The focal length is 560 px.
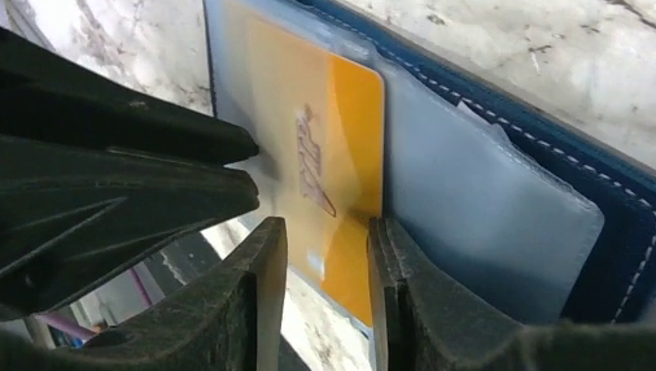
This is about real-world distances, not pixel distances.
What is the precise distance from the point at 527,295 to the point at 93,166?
11.0 centimetres

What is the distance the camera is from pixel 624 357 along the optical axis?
3.2 centimetres

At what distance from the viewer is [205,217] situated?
0.561 feet

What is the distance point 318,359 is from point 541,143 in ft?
0.539

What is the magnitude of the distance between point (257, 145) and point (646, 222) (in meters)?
0.123

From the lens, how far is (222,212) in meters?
0.170

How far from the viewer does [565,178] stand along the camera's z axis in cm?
9.7

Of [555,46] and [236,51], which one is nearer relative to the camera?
[555,46]

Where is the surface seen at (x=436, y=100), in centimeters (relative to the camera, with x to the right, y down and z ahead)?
(2.3, -1.8, 11.5)

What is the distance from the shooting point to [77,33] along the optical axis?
40.2 cm

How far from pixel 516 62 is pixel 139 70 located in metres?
0.248

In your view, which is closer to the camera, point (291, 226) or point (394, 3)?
point (394, 3)

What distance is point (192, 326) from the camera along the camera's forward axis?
7.9cm

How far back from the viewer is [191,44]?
0.231m

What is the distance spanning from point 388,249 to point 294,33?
64mm

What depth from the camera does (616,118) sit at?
0.090m

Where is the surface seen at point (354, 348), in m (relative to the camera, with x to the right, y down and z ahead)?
(0.010, 0.058, 0.204)

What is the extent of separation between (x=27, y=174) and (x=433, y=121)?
0.098 metres

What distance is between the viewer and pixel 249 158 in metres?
0.194

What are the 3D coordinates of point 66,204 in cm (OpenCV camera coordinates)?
(-7.1, 0.5, 15.7)

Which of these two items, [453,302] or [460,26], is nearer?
[453,302]

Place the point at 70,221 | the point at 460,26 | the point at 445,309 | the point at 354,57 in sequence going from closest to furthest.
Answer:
the point at 445,309 → the point at 460,26 → the point at 354,57 → the point at 70,221

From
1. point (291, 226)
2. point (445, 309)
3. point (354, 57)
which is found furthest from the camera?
point (291, 226)
